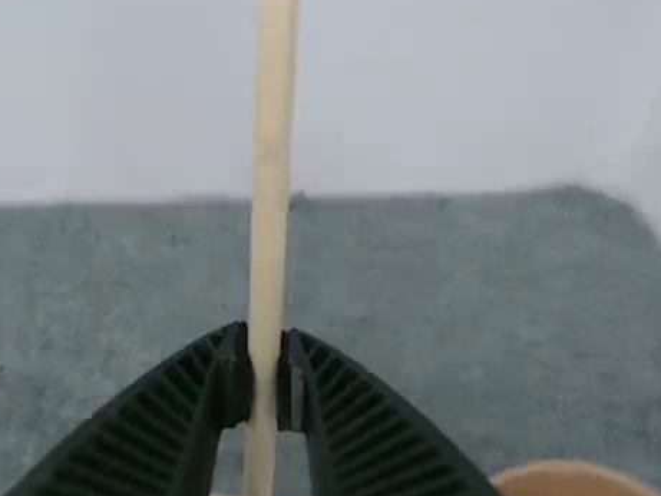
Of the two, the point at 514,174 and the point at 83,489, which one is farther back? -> point at 514,174
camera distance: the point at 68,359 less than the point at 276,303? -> no
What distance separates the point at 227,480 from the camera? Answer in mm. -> 336
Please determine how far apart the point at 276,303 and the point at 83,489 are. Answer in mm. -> 52
